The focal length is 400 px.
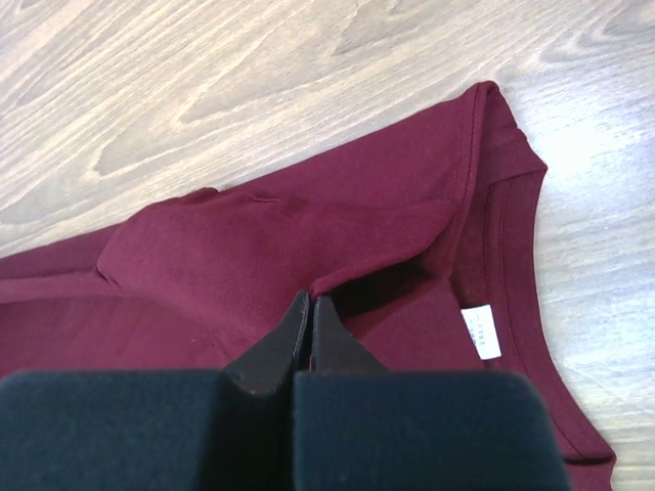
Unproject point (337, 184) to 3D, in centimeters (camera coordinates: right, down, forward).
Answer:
(0.4, -3.9, 24.7)

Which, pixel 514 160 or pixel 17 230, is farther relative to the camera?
pixel 17 230

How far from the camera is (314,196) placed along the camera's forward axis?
0.828 feet

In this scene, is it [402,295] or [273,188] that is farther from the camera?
[273,188]

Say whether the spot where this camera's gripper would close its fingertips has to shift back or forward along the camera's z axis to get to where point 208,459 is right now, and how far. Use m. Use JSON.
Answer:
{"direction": "back", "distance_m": 0.114}

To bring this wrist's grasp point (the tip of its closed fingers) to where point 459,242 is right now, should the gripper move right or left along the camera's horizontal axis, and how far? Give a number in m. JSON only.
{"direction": "right", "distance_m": 0.078}

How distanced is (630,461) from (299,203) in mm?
230

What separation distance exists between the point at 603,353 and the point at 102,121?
15.75 inches

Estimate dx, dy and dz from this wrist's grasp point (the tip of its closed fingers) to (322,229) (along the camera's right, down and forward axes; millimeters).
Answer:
(2, -30, 78)

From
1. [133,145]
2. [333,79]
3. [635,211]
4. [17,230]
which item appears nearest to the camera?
[635,211]

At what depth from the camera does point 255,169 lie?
0.933ft

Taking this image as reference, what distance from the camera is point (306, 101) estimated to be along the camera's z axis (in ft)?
0.86

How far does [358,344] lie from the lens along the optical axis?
0.10 m

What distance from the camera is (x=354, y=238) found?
21.9 cm

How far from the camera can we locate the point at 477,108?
0.21 meters

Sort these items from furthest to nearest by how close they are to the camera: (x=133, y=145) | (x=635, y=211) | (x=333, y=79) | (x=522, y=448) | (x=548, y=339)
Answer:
(x=133, y=145) > (x=333, y=79) > (x=548, y=339) > (x=635, y=211) > (x=522, y=448)

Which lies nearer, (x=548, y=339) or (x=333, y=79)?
(x=548, y=339)

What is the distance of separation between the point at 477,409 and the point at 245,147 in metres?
0.28

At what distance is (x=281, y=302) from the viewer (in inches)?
8.04

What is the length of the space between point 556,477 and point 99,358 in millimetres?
386

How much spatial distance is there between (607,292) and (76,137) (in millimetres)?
421

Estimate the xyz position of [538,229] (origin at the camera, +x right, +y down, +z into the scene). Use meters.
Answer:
(0.113, -0.010, 0.216)

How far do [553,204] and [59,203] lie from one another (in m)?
0.41

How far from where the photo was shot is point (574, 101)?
0.663ft

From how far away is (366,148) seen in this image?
0.793ft

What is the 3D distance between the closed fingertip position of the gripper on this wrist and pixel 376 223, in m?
0.09

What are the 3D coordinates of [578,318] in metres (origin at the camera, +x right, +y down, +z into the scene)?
(0.132, 0.038, 0.212)
